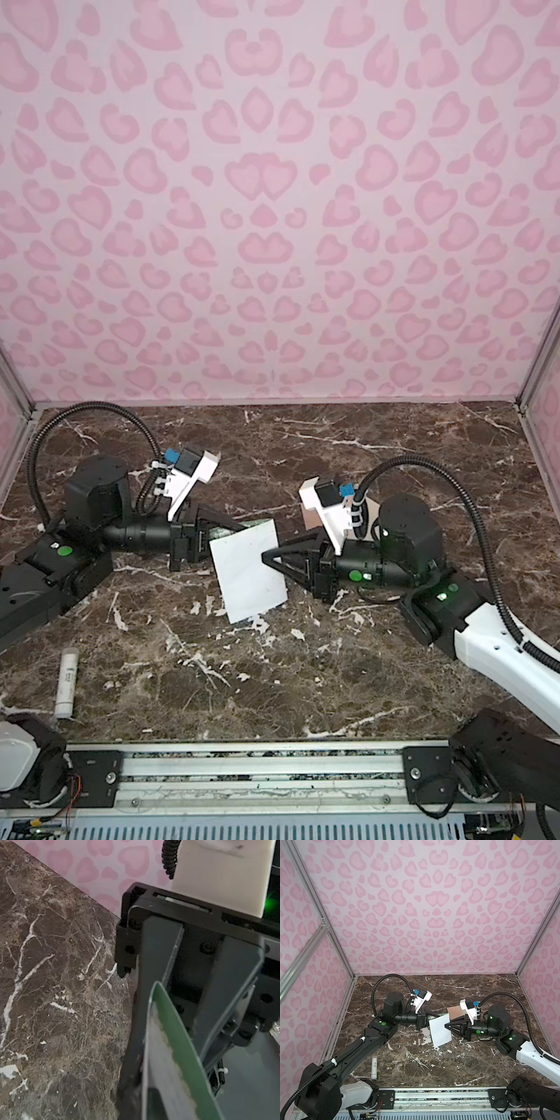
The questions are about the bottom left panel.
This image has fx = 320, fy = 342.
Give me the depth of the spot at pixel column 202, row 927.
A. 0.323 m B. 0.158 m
B
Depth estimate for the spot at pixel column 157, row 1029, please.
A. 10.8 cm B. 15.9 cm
A
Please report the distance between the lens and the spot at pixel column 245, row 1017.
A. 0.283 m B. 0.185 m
B
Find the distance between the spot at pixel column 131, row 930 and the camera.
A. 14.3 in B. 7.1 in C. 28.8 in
B
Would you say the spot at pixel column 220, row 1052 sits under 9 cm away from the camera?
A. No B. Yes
A
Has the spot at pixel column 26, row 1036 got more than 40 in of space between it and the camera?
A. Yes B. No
B
